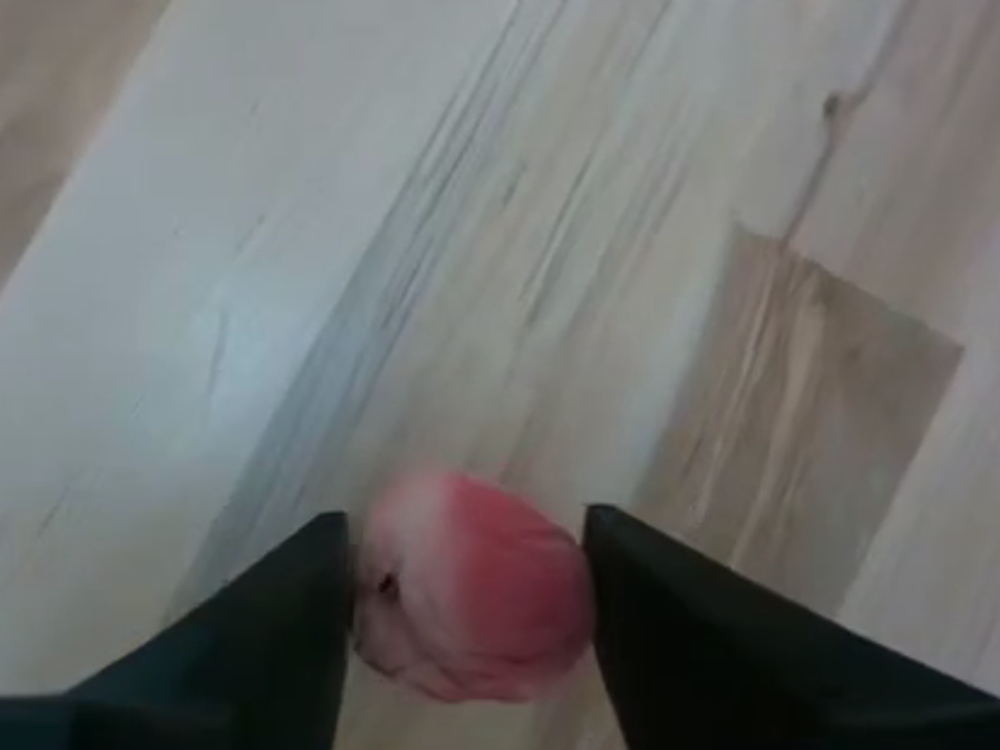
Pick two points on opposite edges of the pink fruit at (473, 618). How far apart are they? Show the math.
Real size ≈ 2.9 cm
Edges: (473, 477), (473, 700)
Size in pixels = 700 - 477 = 223 px
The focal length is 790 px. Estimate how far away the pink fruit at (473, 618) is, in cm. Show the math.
Distance = focal length · real size / size in pixels = 790 · 2.9 / 223 = 10.3 cm
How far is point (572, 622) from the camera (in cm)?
10.0
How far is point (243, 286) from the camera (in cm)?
11.8
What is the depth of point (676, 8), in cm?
12.2
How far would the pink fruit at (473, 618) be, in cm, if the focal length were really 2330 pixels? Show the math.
Distance = focal length · real size / size in pixels = 2330 · 2.9 / 223 = 30.3 cm
